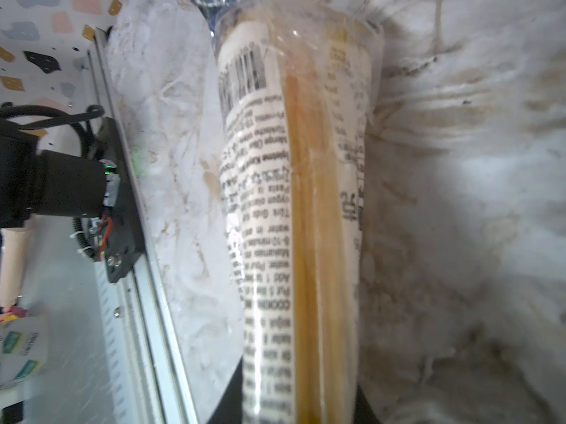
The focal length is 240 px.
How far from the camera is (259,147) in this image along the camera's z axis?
2.57 inches

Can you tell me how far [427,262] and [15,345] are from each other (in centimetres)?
56.7

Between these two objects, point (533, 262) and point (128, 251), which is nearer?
point (533, 262)

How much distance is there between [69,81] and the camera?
46.3cm

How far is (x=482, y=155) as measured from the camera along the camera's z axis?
0.092 m

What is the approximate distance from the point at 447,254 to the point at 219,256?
0.144 meters

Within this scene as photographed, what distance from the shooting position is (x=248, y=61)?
76mm

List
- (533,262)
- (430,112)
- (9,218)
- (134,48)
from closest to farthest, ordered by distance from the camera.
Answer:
(533,262)
(430,112)
(9,218)
(134,48)

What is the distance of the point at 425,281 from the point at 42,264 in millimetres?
642

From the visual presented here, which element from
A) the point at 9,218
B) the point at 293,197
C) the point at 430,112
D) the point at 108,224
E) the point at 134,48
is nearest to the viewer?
the point at 293,197

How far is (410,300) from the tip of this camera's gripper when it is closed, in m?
0.055

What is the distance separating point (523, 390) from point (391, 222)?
0.070 m

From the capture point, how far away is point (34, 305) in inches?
18.94

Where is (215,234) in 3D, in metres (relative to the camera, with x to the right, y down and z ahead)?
(-0.051, 0.016, 0.185)

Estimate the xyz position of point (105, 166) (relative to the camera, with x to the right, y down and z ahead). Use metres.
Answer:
(-0.201, -0.048, 0.280)

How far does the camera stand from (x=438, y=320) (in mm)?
96

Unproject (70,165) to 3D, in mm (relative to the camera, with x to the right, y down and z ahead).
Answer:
(-216, -44, 253)

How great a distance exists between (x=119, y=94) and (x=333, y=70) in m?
0.361

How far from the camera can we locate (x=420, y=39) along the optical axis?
0.110 m

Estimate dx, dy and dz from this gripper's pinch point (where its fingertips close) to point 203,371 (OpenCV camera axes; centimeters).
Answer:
(-6.1, 6.0, 8.4)

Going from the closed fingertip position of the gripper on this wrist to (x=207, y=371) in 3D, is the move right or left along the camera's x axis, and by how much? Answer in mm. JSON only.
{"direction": "left", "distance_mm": 58}

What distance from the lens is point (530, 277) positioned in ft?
0.266

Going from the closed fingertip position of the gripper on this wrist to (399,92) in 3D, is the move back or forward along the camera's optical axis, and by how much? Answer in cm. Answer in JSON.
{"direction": "forward", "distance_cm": 1.8}

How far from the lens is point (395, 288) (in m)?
0.107

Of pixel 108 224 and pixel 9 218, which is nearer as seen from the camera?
pixel 9 218

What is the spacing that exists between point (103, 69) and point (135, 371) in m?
0.401

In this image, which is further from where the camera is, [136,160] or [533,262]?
[136,160]
